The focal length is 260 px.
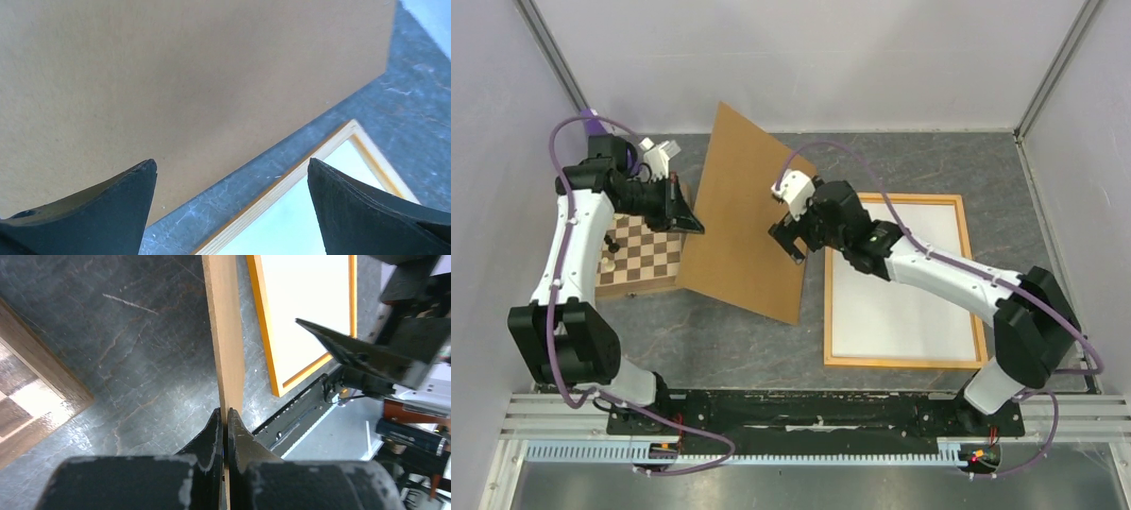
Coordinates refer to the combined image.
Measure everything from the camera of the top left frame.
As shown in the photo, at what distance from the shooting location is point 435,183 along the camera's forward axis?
363 millimetres

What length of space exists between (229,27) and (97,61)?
4.04 inches

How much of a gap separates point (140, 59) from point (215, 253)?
0.212m

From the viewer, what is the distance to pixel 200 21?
200mm

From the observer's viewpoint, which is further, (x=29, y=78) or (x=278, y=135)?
(x=278, y=135)

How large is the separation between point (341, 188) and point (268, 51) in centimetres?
17.4

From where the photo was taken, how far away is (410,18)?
1.352ft

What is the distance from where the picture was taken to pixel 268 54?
0.248 m

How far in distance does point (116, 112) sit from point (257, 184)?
189 mm

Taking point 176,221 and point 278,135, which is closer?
point 176,221

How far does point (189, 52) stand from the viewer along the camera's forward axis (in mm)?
210

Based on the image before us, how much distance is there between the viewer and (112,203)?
3.84 inches

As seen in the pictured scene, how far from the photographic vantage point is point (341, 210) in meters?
0.102

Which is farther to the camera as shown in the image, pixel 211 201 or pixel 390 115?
pixel 390 115

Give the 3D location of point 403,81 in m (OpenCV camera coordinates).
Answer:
(0.267, -0.069, 0.386)

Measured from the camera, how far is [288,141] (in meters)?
0.339

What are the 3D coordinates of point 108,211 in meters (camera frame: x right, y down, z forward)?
(-0.042, 0.030, 0.095)

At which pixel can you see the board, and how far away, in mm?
(189,66), 217 mm
